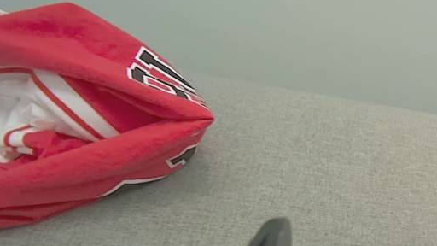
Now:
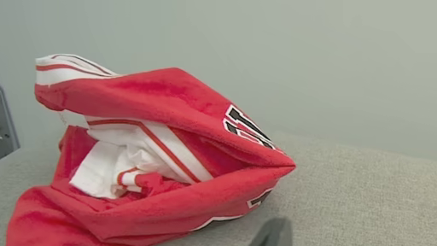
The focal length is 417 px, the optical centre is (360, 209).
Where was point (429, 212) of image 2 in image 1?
[383, 167]
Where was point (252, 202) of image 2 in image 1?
[172, 162]
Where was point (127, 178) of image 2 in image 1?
[15, 138]
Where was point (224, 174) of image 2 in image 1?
[131, 130]
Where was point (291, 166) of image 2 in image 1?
[209, 120]
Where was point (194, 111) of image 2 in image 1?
[91, 55]
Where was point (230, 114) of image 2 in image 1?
[140, 57]
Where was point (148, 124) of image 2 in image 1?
[37, 72]
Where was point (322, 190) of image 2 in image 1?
[262, 144]
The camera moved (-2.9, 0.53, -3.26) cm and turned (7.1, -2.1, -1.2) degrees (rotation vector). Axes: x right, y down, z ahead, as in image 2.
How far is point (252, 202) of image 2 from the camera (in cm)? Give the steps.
Match in image 1: (172, 162)
Lens distortion: small
With the camera's turn undone = (172, 162) rotated by (-7.1, 2.1, 1.2) degrees = (192, 211)
Parallax in x = 192 − 252 = -60 px
Pixels from centre = 192 − 360 = -168 px
Depth = (focal length × move right − pixels from centre × move ahead) ÷ parallax = (417 × (-2.9) − (-168) × (-3.26)) ÷ (-60) = (-1209.3 − 547.68) ÷ (-60) = -1756.98 ÷ (-60) = 29.3 cm
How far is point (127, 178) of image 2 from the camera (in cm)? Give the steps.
Match in image 1: (15, 138)
Lens distortion: too large to triangulate
Depth by eye ≈ 25.5 cm
